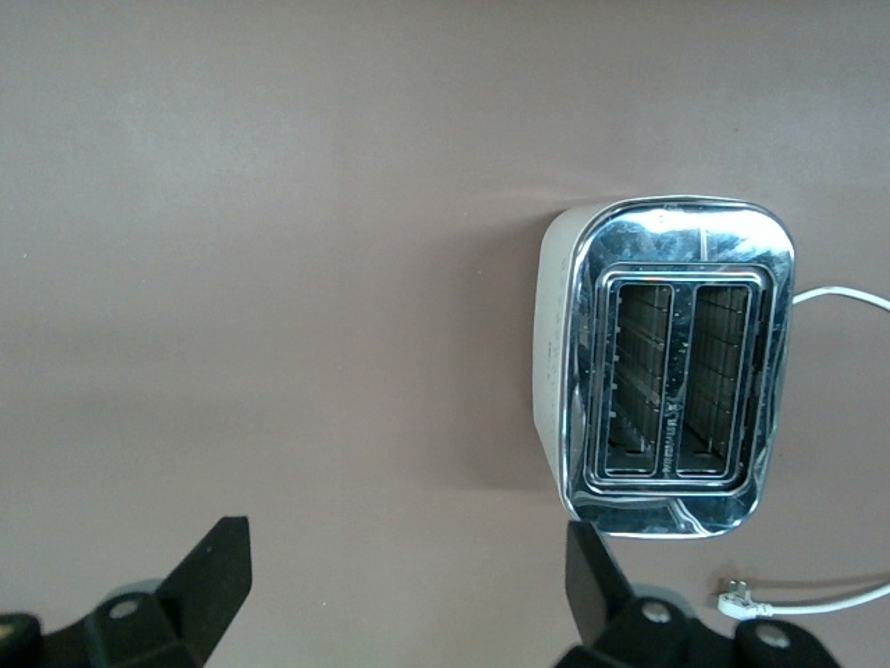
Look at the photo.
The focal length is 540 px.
**how far is the toaster @ (x=675, y=376) off the gripper centerline, left or right?**
Right: 171 mm.

**how far do I still have to push forward to be even with the toaster @ (x=675, y=376)**
Approximately 212 mm.

**Up or down, and how much, to bring the fingers in line with the toaster @ (x=675, y=376) in the wrist camera picture?**
Up: 7 mm.

